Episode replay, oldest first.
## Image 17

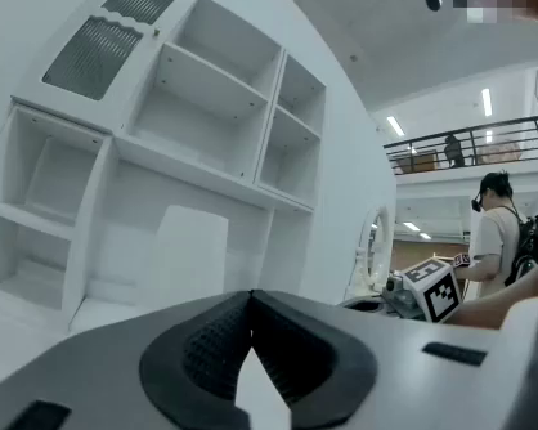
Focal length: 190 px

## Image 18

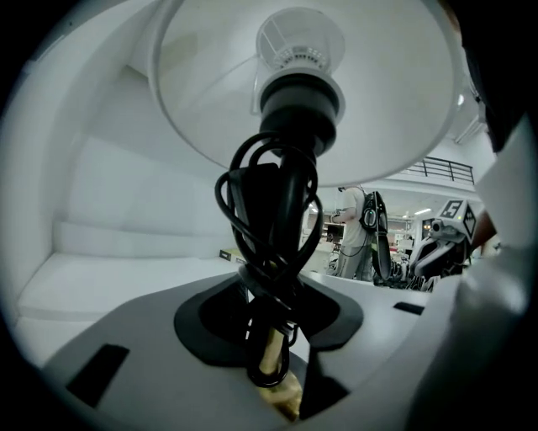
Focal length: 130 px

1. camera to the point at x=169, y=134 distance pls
Roughly 29.1cm.
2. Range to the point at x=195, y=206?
Roughly 40.4cm.
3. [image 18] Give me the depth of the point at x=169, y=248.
Roughly 31.2cm.
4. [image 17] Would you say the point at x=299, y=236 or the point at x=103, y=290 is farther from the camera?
The point at x=299, y=236.
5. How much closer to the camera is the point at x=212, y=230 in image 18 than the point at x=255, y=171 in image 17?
12.4cm.
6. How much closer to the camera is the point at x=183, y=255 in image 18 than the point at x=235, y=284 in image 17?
47.6cm.
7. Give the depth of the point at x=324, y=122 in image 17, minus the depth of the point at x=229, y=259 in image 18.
37.0cm.
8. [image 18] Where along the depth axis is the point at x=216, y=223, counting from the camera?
Roughly 48.9cm.
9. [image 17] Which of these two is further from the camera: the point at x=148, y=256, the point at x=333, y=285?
The point at x=333, y=285.
